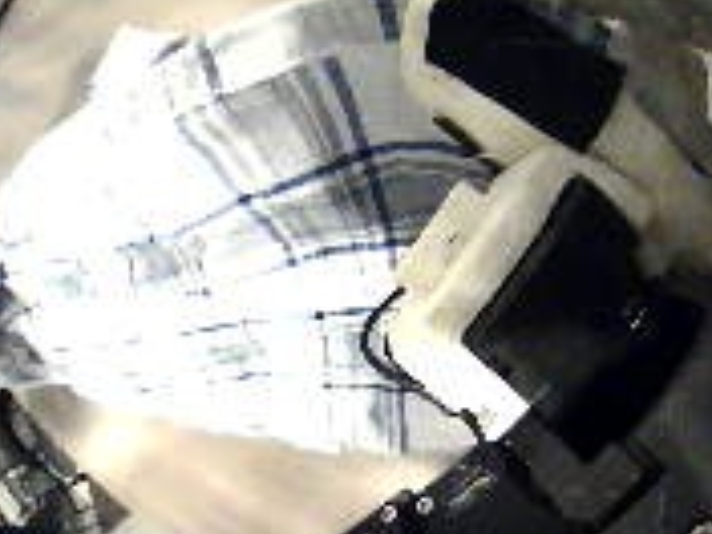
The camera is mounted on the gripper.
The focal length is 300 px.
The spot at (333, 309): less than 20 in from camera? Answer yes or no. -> yes
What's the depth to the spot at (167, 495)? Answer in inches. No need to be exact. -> 8
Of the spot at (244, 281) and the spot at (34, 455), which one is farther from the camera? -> spot at (34, 455)
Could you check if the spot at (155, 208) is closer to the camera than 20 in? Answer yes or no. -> yes
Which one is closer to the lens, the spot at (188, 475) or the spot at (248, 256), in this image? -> spot at (248, 256)
